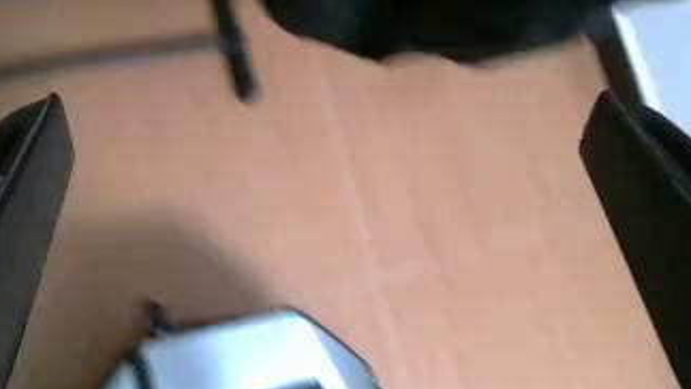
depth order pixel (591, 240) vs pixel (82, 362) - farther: Pixel (591, 240).
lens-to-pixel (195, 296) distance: 1.25 metres.
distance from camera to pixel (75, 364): 1.13 metres.
